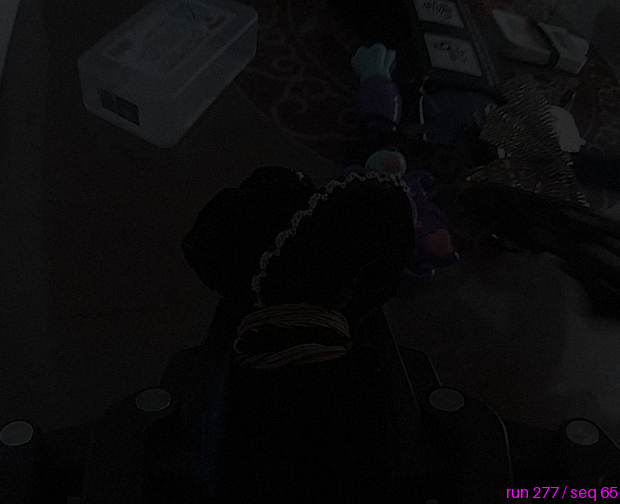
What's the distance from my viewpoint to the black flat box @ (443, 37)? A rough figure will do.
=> 0.24 m.
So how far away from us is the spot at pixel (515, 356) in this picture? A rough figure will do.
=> 0.19 m.
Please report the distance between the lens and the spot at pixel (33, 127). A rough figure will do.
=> 0.20 m.
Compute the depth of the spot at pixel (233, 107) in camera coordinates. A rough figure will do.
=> 0.23 m.
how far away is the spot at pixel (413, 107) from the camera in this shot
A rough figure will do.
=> 0.22 m.
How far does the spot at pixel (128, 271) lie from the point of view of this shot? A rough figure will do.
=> 0.18 m.
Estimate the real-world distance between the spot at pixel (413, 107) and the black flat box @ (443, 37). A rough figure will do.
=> 0.06 m.
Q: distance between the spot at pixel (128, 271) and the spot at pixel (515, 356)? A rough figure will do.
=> 0.17 m.
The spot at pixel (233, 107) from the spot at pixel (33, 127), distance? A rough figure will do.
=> 0.11 m.
